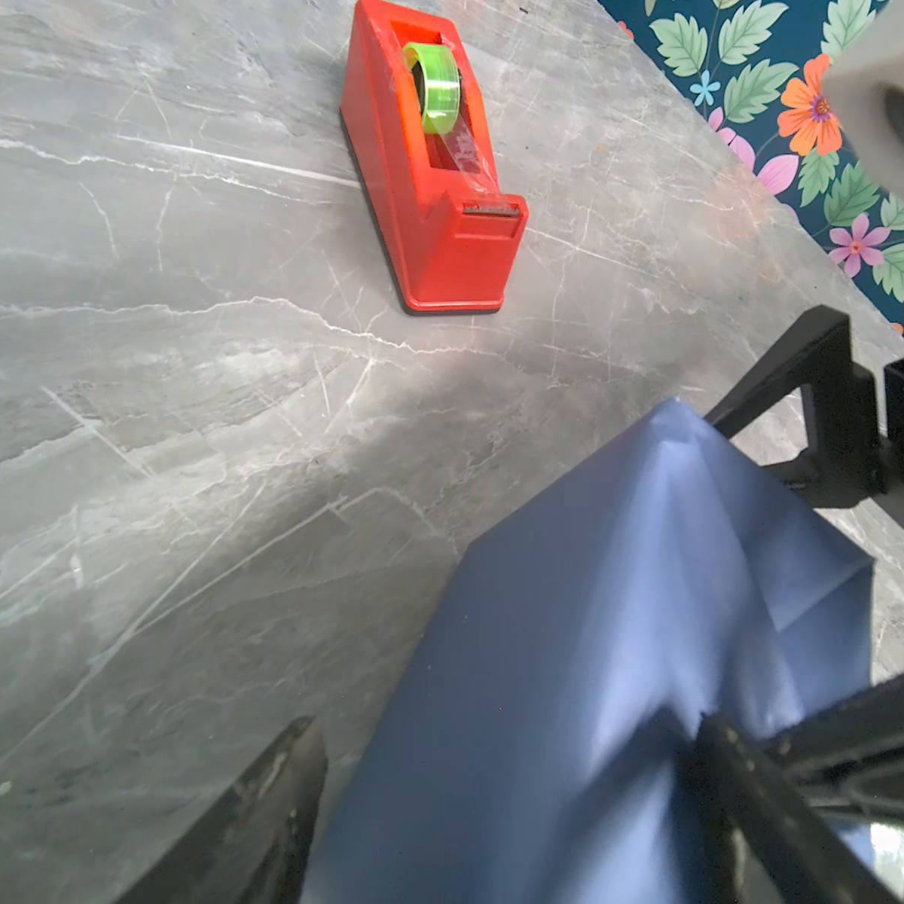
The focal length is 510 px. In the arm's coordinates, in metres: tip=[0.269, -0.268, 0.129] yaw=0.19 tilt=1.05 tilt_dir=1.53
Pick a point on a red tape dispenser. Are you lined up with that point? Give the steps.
Red tape dispenser: pixel (413, 111)
Where the gripper would land if lowered vertically: (508, 748)
Error right in the image ≈ -0.032 m
Error up in the image ≈ 0.270 m
Image right, in the arm's axes = (cos(yaw), sin(yaw)) = (cos(0.19), sin(0.19)) = (0.982, 0.189)
Image up, in the arm's axes = (-sin(yaw), cos(yaw)) = (-0.189, 0.982)
Move = error right × image right + error up × image up = -0.032 × (0.982, 0.189) + 0.270 × (-0.189, 0.982) = (-0.082, 0.259) m
New position = tip + move = (0.269, -0.268) + (-0.082, 0.259) = (0.187, -0.009) m
Length of the move = √((-0.082)² + 0.259²) = 0.272 m
Lined up (within 0.02 m)? 0.272 ≥ 0.02, so no
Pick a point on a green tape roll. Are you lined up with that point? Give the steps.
Green tape roll: pixel (428, 58)
Where the gripper would land if lowered vertically: (508, 748)
Error right in the image ≈ -0.029 m
Error up in the image ≈ 0.292 m
Image right, in the arm's axes = (cos(yaw), sin(yaw)) = (cos(0.19), sin(0.19)) = (0.982, 0.189)
Image up, in the arm's axes = (-sin(yaw), cos(yaw)) = (-0.189, 0.982)
Move = error right × image right + error up × image up = -0.029 × (0.982, 0.189) + 0.292 × (-0.189, 0.982) = (-0.084, 0.281) m
New position = tip + move = (0.269, -0.268) + (-0.084, 0.281) = (0.185, 0.013) m
Length of the move = √((-0.084)² + 0.281²) = 0.293 m
Lined up (within 0.02 m)? 0.293 ≥ 0.02, so no
